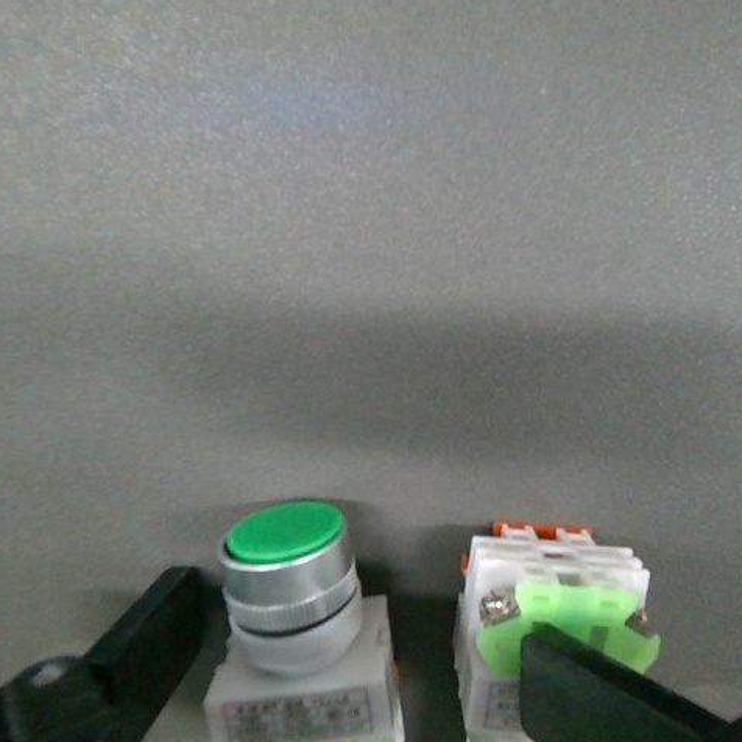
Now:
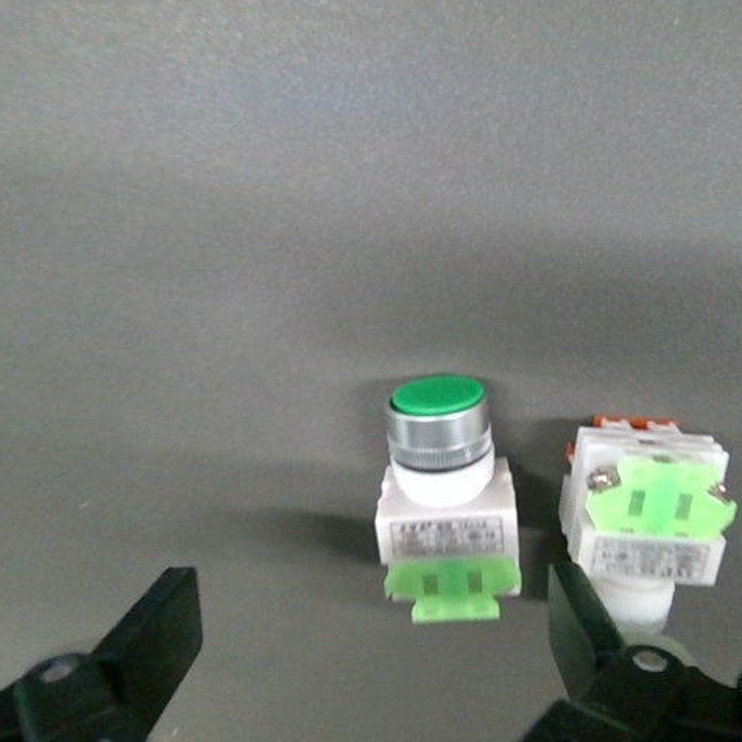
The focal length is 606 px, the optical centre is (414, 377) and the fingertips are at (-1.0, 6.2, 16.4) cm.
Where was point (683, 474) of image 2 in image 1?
[595, 601]
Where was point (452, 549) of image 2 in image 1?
[307, 733]
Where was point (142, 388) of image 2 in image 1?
out of view
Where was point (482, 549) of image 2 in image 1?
[345, 730]
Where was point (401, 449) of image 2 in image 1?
[238, 608]
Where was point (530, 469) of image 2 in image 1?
[420, 588]
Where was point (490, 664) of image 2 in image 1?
out of view
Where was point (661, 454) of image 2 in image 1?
[569, 573]
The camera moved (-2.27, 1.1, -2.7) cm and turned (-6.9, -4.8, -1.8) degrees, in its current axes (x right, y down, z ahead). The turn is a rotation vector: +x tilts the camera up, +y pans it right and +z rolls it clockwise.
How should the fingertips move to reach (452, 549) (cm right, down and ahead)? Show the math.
In image 1: (307, 733)
Lens distortion: small
Corrected for the turn = (307, 733) rotated by (6.9, 4.8, 1.8) degrees = (354, 635)
Shift in x = 354 − 452 = -98 px
Pixels from centre = 354 − 414 = -60 px
Depth = (focal length × move right − pixels from centre × move ahead) ÷ shift = (606 × (-2.27) − (-60) × (-2.7)) ÷ (-98) = (-1375.62 − 162) ÷ (-98) = -1537.62 ÷ (-98) = 15.7 cm
Right of the camera = (x − centre x) × depth ÷ focal length = (452 − 414) × 15.7 ÷ 606 = 1.0 cm
Down from the camera = (y − centre y) × depth ÷ focal length = (549 − 377) × 15.7 ÷ 606 = 4.5 cm
From the fingertips = (right, down, depth) − fingertips = (1.0, 4.5, 15.7) − (-1.0, 6.2, 16.4) = (2.0, -1.7, -0.7) cm
Between the fingers? maybe
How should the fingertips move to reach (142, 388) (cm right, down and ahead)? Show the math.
In image 1: out of view, so can't triangulate
Estimated depth ≈ 17.8 cm
Right of the camera = (x − centre x) × depth ÷ focal length = (142 − 414) × 17.8 ÷ 606 = -8.0 cm
Down from the camera = (y − centre y) × depth ÷ focal length = (388 − 377) × 17.8 ÷ 606 = 0.3 cm
From the fingertips = (right, down, depth) − fingertips = (-8.0, 0.3, 17.8) − (-1.0, 6.2, 16.4) = (-7.0, -5.9, 1.4) cm
Between the fingers? no
